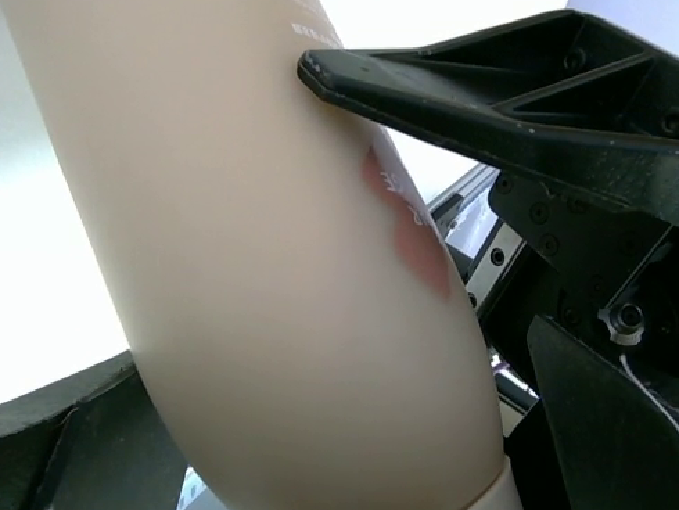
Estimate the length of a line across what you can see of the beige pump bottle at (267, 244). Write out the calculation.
True size ≈ 6.1 cm
Opposite edges: (115, 302), (413, 189)
Size in pixels = √((413 − 115)² + (302 − 189)²) = 319 px
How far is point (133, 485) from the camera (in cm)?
9.8
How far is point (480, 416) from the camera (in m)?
0.102
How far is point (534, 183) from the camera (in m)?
0.159
